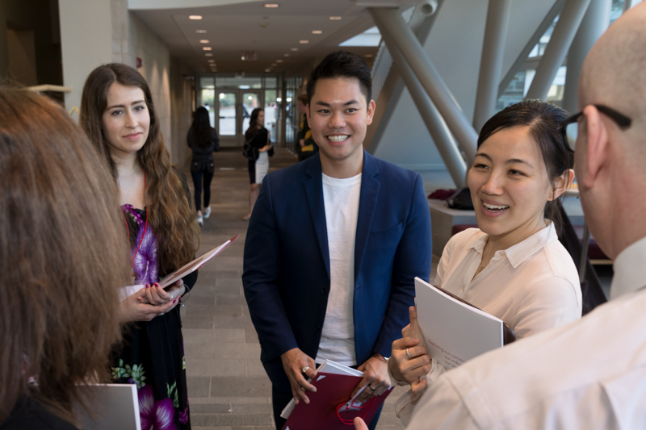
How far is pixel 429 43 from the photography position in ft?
34.2

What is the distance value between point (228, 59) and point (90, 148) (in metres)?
20.3

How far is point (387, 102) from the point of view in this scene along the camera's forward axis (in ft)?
37.6

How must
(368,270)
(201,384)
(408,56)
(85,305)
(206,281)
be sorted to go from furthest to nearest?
1. (408,56)
2. (206,281)
3. (201,384)
4. (368,270)
5. (85,305)

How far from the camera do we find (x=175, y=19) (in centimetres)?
1005

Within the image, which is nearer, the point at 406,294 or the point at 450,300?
the point at 450,300

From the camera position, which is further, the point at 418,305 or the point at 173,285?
the point at 173,285

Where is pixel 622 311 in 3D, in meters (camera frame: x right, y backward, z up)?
(0.36, -0.59, -0.12)

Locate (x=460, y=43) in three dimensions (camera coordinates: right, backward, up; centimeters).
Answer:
(300, -1070, 373)

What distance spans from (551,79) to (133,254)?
690 cm

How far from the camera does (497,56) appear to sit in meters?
7.09

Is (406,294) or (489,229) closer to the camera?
(489,229)

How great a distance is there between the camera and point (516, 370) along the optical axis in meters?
0.59

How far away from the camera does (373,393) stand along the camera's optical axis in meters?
1.73

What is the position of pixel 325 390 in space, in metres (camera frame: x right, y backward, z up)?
(0.01, -1.62, -0.58)

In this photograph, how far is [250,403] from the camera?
3.28 metres

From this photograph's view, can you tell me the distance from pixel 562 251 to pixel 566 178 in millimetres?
224

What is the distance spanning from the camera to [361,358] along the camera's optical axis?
1813 millimetres

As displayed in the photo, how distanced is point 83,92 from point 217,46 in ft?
46.3

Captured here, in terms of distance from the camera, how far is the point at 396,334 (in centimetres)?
185

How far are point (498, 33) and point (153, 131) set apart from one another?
6.16 meters

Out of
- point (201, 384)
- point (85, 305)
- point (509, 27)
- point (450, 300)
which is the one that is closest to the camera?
point (85, 305)

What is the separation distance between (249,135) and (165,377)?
7375 mm
